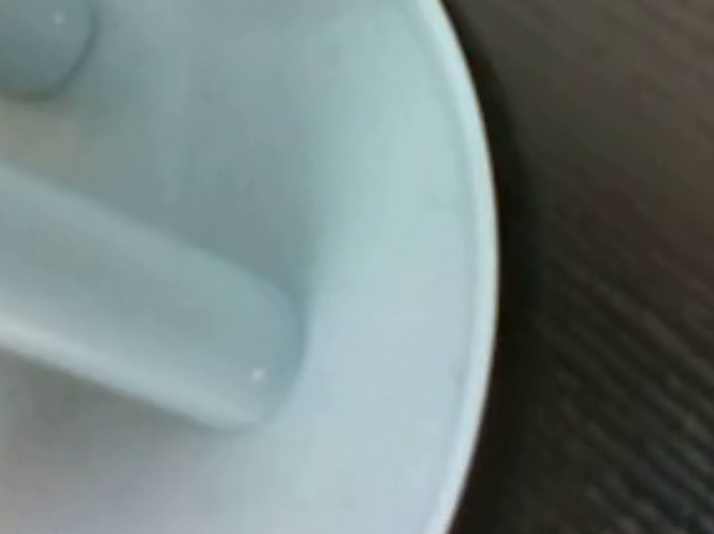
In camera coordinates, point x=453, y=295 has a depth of twenty-one centimetres.
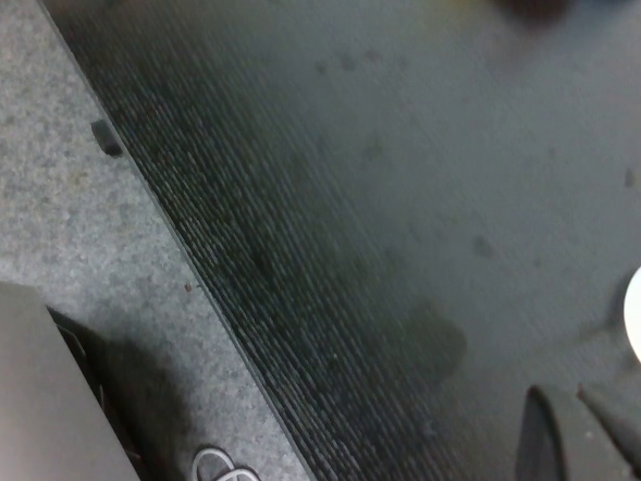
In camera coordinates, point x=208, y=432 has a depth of eighty-five centimetres.
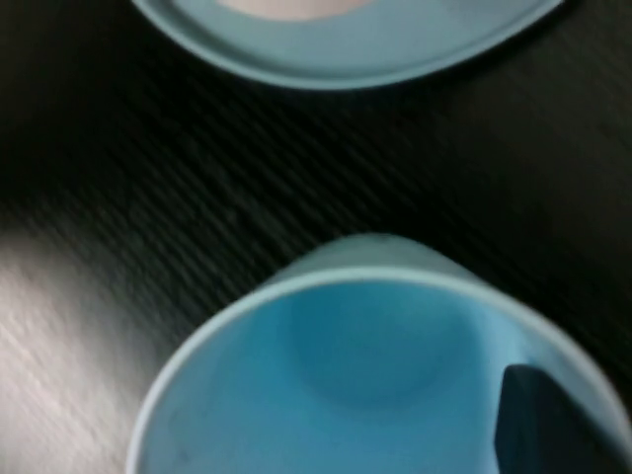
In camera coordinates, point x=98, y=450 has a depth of twenty-one centimetres.
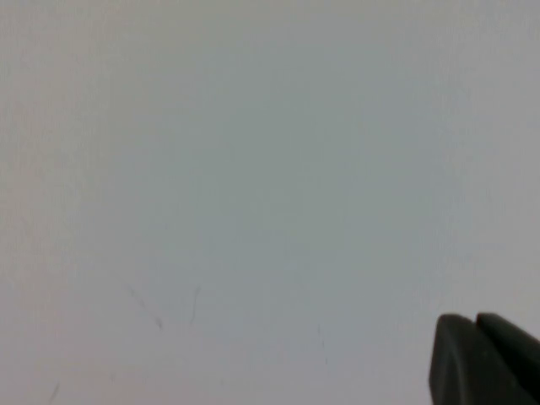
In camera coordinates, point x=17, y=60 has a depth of thirty-five centimetres.
